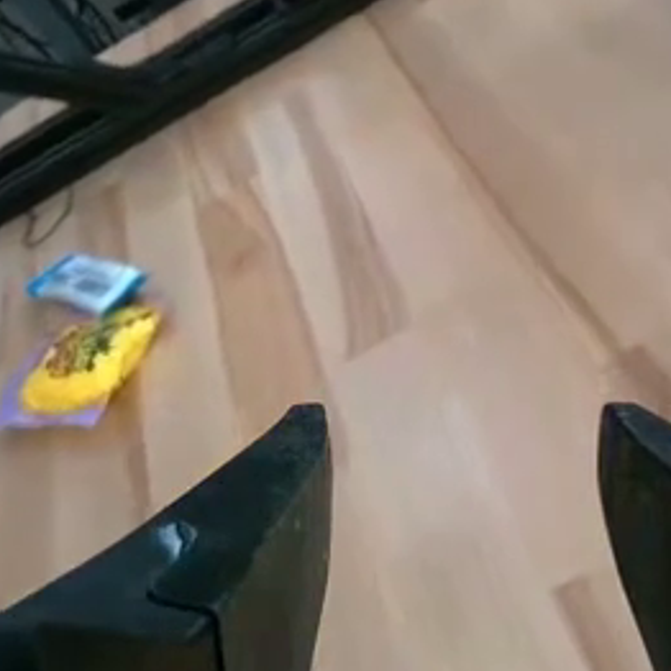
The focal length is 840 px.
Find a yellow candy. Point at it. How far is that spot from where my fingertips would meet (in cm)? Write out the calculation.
Where the fingertips would meet: pixel (487, 450), depth ≈ 10.9 cm
Yellow candy: pixel (90, 359), depth ≈ 38.6 cm
Ahead = object depth - fingertip depth = 38.6 - 10.9 = 27.7 cm
Right of the fingertips ≈ -15.7 cm
Down from the fingertips ≈ 0.5 cm
Total distance = √(ahead² + right² + down²) = √(27.7² + (-15.7)² + 0.5²) = 31.8 cm
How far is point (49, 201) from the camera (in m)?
0.560
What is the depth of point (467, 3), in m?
0.492
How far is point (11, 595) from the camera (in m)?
0.336
